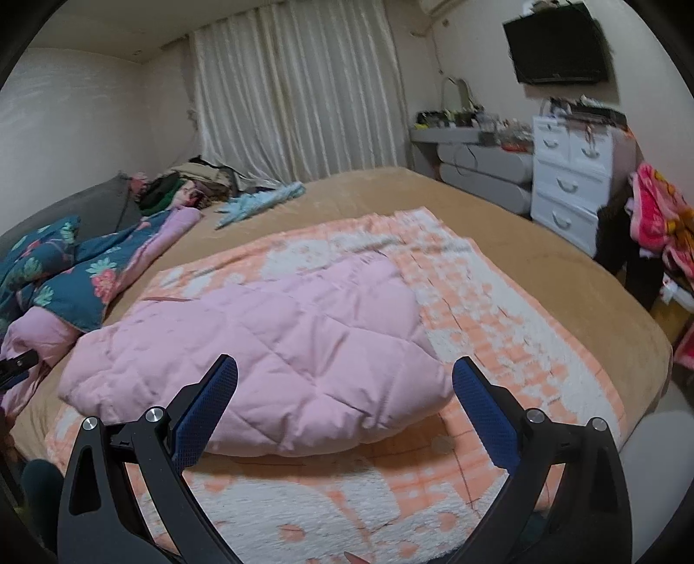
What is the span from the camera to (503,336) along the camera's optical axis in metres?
0.32

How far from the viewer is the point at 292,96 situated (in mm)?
2257

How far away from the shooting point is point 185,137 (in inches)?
91.39

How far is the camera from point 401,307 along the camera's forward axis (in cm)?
26.5

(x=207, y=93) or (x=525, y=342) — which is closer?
(x=525, y=342)

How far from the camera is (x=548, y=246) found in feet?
1.61

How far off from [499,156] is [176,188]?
2505mm

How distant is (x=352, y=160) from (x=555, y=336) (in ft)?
9.31

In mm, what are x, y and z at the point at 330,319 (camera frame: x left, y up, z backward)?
(16, -40, -304)

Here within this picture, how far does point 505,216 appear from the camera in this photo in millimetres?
672

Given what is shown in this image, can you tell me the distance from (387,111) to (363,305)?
292.0 cm

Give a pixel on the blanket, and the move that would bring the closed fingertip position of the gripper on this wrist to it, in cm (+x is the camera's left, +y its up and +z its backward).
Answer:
(499, 313), offset (-23.8, -0.7, -23.3)

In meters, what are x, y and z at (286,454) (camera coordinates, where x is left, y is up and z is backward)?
(0.059, -0.170, -0.224)

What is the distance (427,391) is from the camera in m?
0.20

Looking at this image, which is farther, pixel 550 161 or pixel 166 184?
pixel 166 184

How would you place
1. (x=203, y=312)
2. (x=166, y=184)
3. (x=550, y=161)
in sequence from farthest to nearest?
(x=166, y=184)
(x=550, y=161)
(x=203, y=312)

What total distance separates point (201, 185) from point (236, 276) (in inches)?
76.70

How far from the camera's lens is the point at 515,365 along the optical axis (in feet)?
0.91

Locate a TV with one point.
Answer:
[558, 44]
